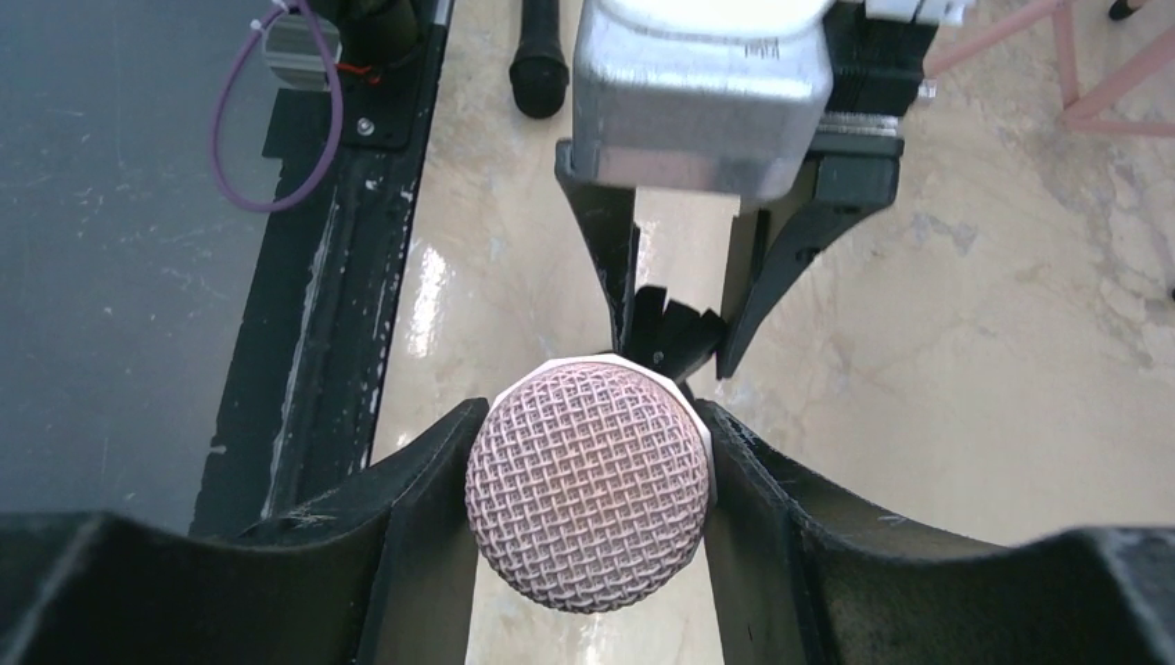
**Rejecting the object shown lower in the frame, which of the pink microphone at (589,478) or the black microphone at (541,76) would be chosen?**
the black microphone

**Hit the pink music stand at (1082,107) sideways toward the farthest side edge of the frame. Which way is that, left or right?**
left

